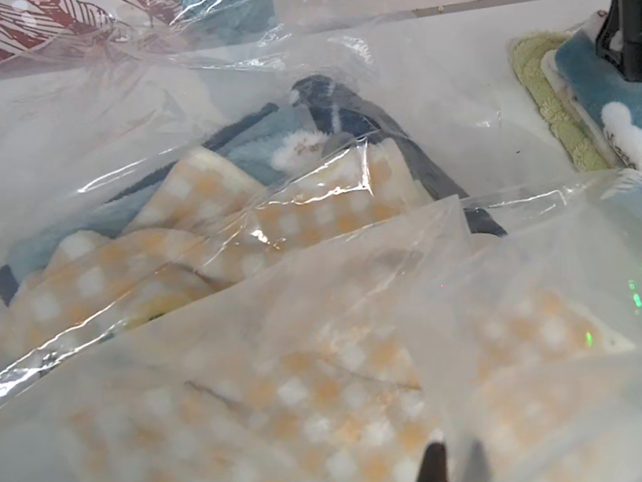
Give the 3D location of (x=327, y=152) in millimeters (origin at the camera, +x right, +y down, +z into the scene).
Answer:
(6, -59, 378)

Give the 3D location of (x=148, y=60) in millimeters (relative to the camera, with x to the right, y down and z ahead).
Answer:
(-150, -157, 514)

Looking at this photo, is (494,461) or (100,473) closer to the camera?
(494,461)

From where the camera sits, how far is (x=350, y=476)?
287 millimetres

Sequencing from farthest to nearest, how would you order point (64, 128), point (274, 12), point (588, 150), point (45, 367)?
point (274, 12)
point (64, 128)
point (588, 150)
point (45, 367)

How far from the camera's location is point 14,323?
34.0 cm

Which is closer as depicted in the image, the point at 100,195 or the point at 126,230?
the point at 126,230

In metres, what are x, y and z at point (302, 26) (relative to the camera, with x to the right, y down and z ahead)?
(-0.017, -0.208, 0.542)

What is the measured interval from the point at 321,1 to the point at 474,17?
6.67 inches

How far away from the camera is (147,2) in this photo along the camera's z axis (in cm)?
52.3

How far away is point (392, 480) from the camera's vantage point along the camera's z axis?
28.2cm

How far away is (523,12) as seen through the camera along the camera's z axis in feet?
1.839

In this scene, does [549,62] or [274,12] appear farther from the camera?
[274,12]

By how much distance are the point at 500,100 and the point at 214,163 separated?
0.276 meters

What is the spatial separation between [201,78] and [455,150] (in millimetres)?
237

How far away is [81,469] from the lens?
326mm

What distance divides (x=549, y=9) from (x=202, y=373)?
0.522 metres

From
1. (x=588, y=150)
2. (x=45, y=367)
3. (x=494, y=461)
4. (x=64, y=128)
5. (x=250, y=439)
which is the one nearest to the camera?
(x=494, y=461)

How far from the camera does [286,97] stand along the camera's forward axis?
418 mm

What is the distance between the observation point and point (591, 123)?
0.417m

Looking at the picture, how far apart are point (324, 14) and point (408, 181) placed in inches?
10.92

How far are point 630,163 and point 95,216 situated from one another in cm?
37.9

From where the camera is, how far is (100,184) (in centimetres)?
44.5
